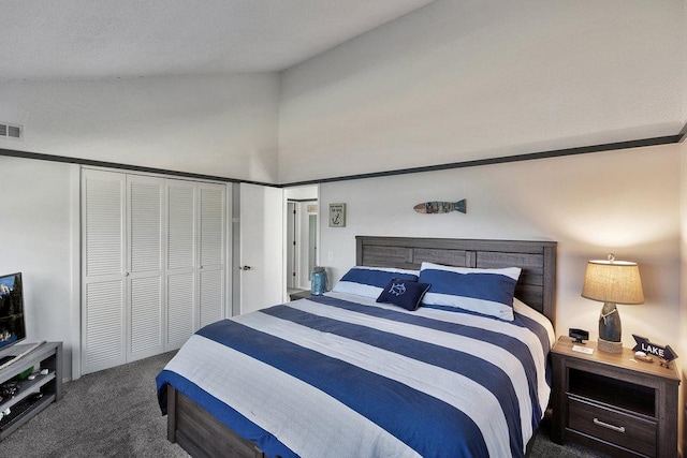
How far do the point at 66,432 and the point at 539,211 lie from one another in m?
3.95

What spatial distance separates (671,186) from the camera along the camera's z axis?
2.21 m

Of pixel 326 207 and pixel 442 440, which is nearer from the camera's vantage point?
pixel 442 440

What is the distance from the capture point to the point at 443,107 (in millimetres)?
3240

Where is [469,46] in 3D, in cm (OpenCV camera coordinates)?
(119, -173, 306)

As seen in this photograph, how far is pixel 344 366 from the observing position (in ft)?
5.18

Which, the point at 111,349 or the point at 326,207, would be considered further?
the point at 326,207

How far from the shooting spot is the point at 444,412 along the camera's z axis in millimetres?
1231

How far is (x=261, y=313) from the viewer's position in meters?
2.49

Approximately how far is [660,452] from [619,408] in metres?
0.26

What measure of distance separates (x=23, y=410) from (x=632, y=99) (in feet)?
16.5

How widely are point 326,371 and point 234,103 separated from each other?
149 inches

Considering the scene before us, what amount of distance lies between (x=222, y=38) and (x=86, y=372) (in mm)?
3404

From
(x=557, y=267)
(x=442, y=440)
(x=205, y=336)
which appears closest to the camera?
(x=442, y=440)

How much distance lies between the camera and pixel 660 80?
2234 mm

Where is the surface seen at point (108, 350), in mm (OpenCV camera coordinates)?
(-2374, 1228, 3275)

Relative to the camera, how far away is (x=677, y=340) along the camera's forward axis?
7.21 ft

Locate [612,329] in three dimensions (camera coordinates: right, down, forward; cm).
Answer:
(182, 68, 219)

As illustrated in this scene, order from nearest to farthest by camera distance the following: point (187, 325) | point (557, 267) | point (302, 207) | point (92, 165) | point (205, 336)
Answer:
1. point (205, 336)
2. point (557, 267)
3. point (92, 165)
4. point (187, 325)
5. point (302, 207)

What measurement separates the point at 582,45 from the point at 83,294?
4.82 metres

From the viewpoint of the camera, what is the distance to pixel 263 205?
452 cm

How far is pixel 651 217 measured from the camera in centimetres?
227

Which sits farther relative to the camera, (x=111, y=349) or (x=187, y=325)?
(x=187, y=325)
